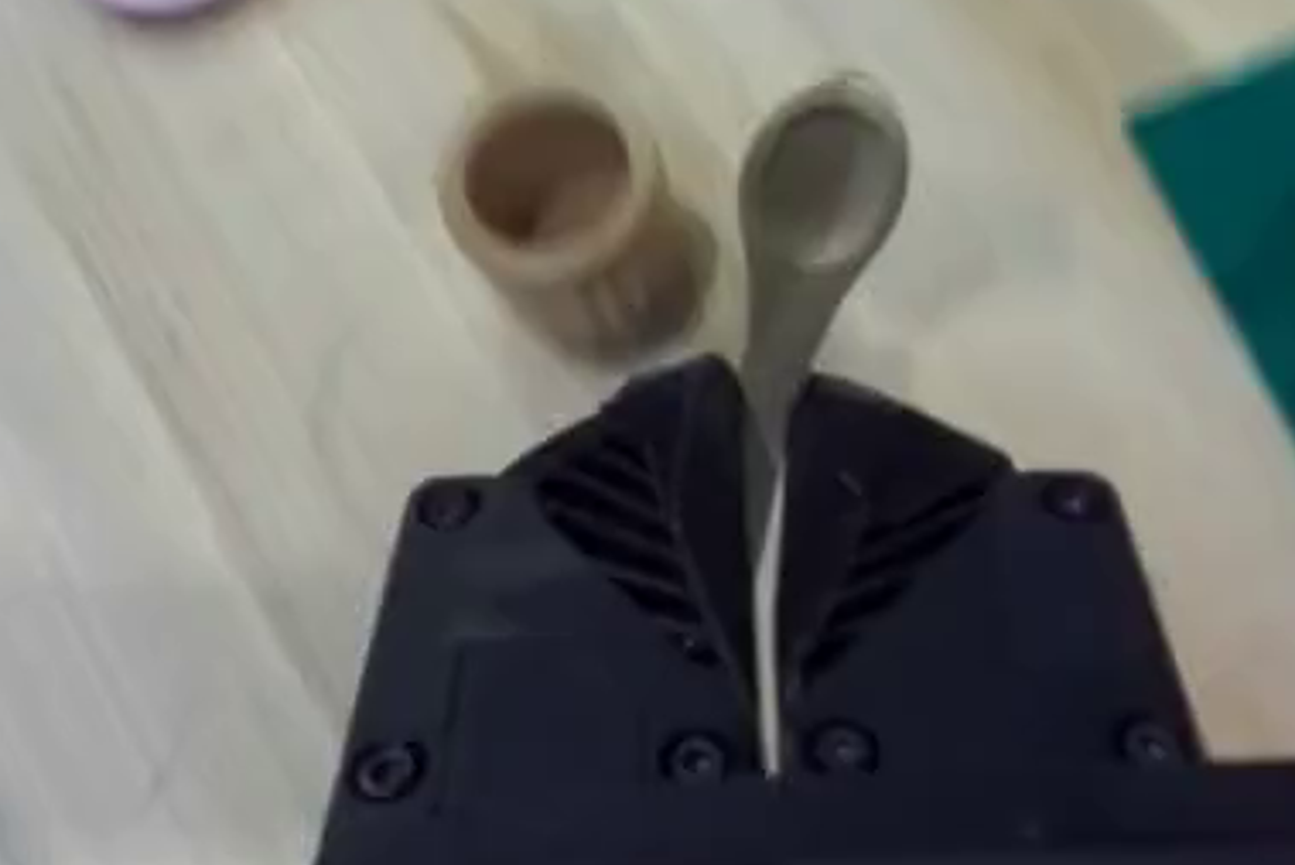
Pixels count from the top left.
Width-wise, the tan container at (538, 220) comes in at 2 inches.
The longest side of the tan container at (538, 220) is approximately 3 inches.
